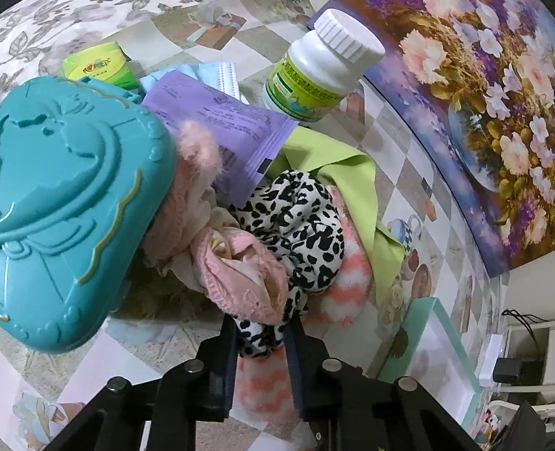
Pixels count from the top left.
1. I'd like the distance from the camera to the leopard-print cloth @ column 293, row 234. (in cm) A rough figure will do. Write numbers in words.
twelve centimetres
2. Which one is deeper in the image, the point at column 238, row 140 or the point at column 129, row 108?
the point at column 238, row 140
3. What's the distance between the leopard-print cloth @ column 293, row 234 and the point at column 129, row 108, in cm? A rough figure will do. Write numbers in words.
nine centimetres
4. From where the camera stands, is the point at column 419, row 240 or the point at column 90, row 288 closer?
the point at column 90, row 288
